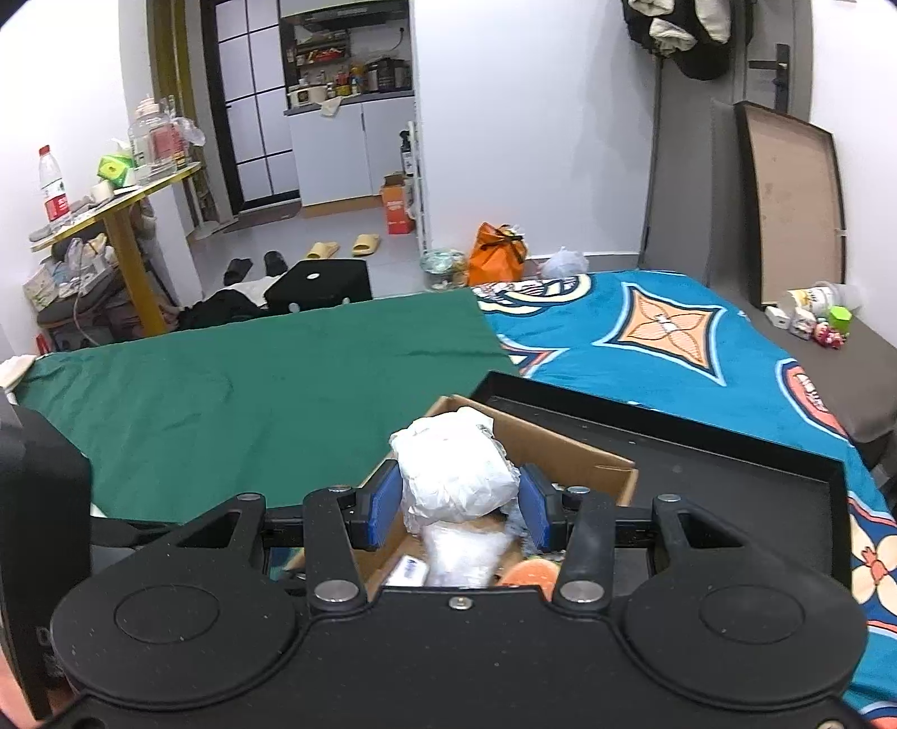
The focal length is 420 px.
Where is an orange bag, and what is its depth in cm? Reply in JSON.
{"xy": [499, 252], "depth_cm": 142.5}
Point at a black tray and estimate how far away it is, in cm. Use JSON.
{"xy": [783, 494], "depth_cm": 31.3}
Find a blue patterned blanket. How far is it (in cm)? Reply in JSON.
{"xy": [643, 337], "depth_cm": 54.6}
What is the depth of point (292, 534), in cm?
8.6
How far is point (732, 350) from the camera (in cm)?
50.3
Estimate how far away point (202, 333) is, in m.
0.630
